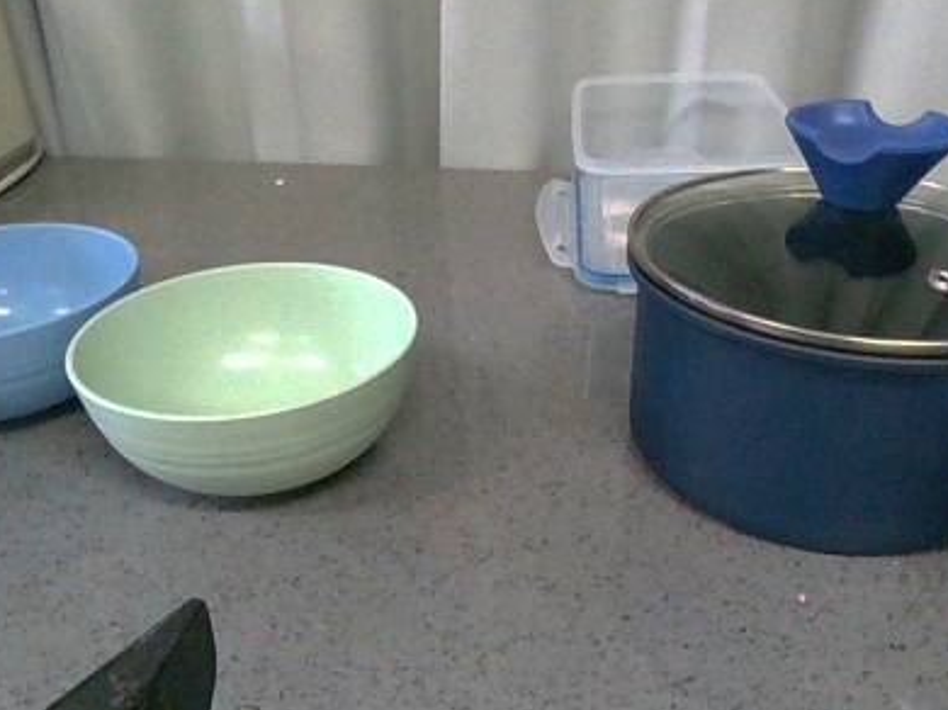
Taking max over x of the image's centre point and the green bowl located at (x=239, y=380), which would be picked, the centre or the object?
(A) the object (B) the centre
B
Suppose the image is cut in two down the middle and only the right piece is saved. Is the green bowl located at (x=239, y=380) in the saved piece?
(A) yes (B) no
B
